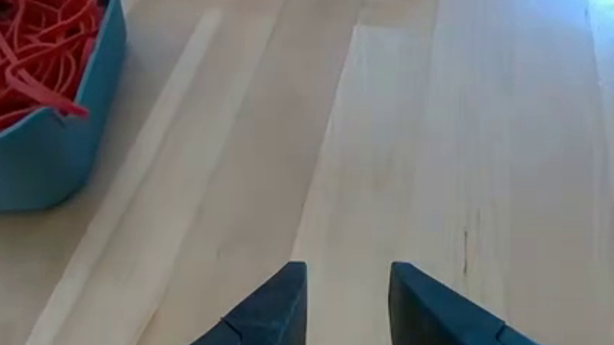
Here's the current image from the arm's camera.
Input: Operator question: how far should I jog the arm left/right and up/down to center on the blue basket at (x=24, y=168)? Answer in millimetres. Return JSON. Positive means right and down.
Output: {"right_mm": -123, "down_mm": -3}
Input: How far ahead along the tool axis is the blue basket from the TCP? Answer in millimetres. Return JSON.
Output: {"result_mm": 86}
